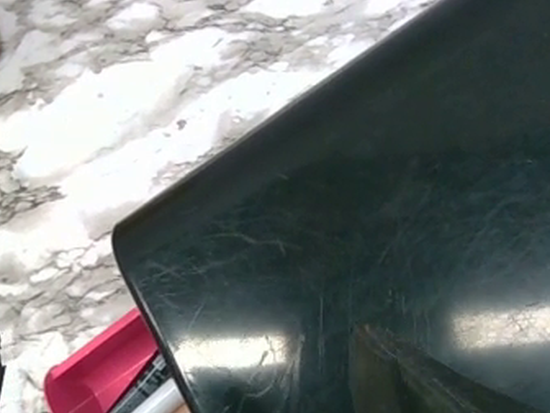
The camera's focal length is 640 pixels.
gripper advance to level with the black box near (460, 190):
0.065 meters.
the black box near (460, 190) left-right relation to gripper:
Right.
